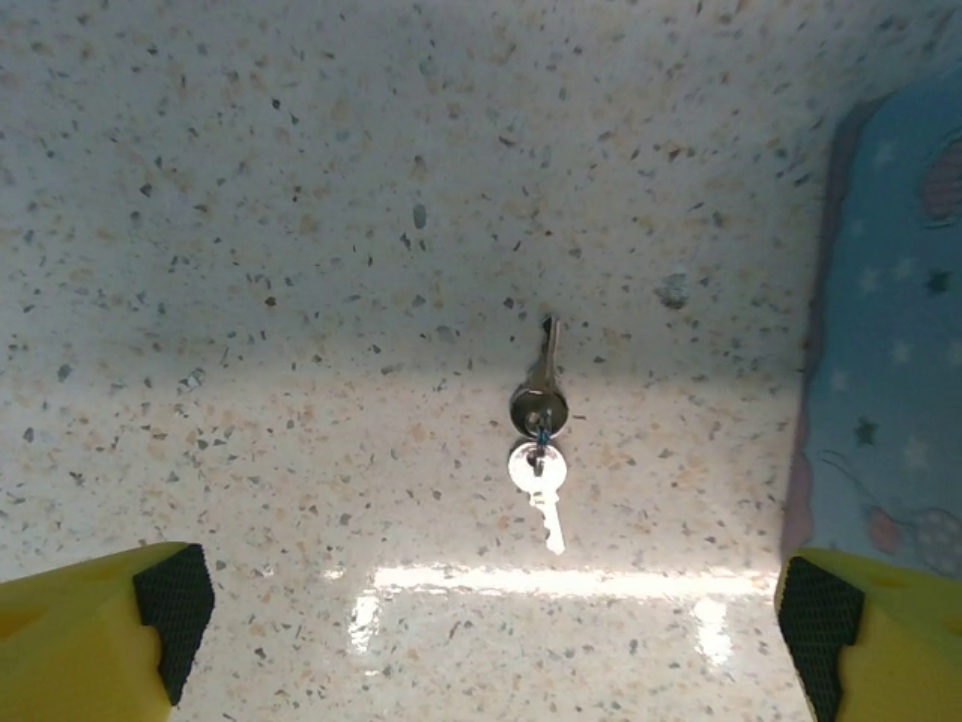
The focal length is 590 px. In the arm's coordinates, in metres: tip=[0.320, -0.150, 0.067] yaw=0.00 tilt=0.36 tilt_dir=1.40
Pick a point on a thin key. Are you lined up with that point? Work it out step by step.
Thin key: at (535, 473)
Going straight down, the gripper lands at: (476, 470)
Gap right in the image: about 0.014 m
Gap up in the image: about 0.001 m
Image right, in the arm's axes = (cos(yaw), sin(yaw)) = (cos(0.00), sin(0.00)) = (1.000, 0.000)
Image up, in the arm's axes = (-sin(yaw), cos(yaw)) = (0.000, 1.000)
Move = gap right * image right + gap up * image up = 0.014 * (1.000, 0.000) + 0.001 * (0.000, 1.000) = (0.014, 0.001) m
New position = tip + move = (0.320, -0.150) + (0.014, 0.001) = (0.334, -0.149) m
Distance to move = sqrt(0.014^2 + 0.001^2) = 0.014 m
Lined up (within 0.02 m)? 0.014 < 0.02, so yes
